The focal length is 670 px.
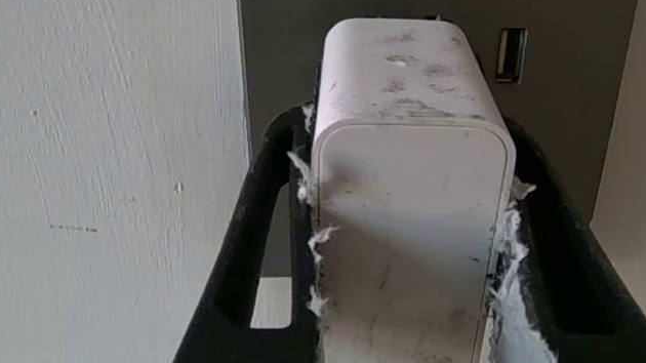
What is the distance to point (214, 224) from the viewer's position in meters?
0.178

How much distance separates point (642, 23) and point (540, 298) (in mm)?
95

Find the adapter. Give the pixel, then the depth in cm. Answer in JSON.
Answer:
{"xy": [409, 211], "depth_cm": 9.9}

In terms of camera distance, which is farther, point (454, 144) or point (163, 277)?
point (163, 277)

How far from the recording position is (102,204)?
0.175 m

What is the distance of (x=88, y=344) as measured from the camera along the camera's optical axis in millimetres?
199

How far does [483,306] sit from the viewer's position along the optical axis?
106 mm

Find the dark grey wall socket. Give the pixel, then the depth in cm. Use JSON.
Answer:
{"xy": [572, 7], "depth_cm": 14.1}

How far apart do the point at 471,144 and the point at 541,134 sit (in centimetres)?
7.0

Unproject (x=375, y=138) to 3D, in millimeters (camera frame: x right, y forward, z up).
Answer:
(7, 94, 6)

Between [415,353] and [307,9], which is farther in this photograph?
[307,9]

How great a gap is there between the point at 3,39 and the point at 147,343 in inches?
3.72

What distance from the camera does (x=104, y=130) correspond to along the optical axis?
0.165 meters

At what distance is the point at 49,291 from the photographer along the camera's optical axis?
0.189 meters

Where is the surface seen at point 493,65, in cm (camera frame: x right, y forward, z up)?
(3.8, 14.8, 2.6)

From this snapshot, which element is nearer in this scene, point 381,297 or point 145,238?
point 381,297

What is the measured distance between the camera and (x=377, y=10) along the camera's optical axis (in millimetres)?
142

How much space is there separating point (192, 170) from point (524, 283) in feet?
0.336

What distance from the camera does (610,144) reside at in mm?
166
